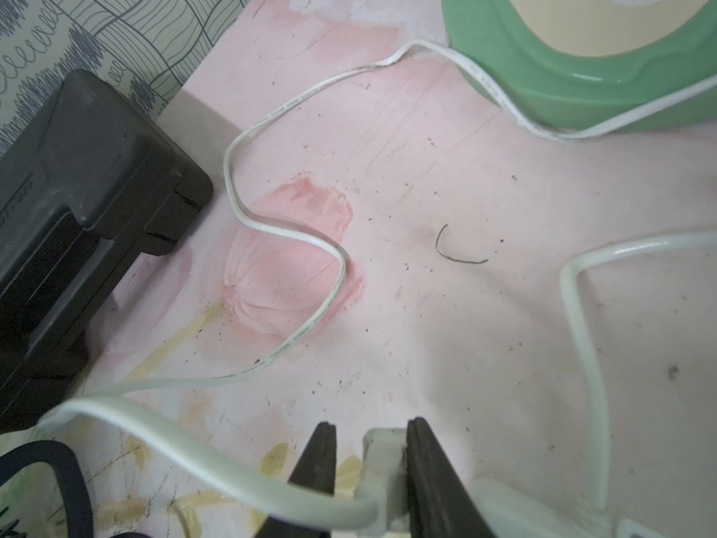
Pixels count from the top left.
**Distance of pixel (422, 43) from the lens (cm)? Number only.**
21

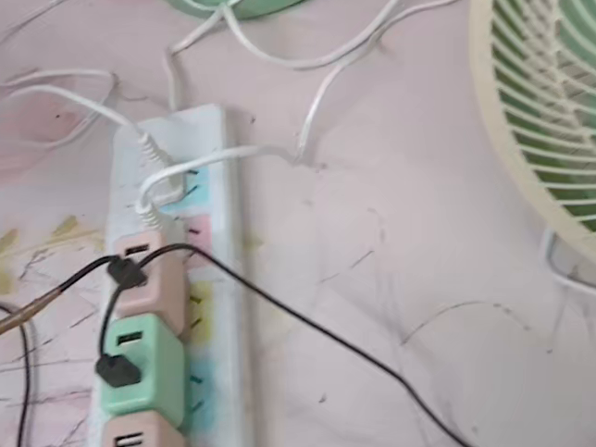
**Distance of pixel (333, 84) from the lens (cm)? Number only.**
45

